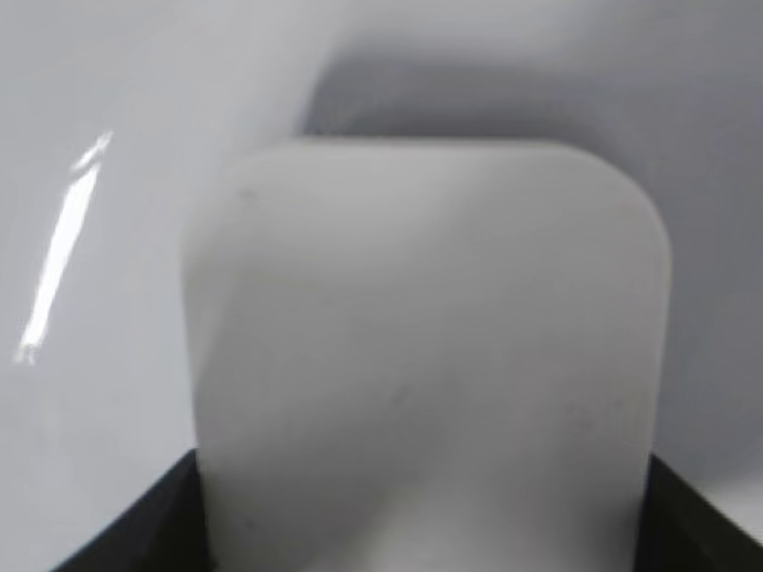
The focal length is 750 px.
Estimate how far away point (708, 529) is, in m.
0.090
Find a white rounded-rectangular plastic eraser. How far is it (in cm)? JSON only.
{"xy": [425, 321], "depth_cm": 9.9}
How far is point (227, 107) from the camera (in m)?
0.135
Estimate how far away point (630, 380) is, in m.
0.100
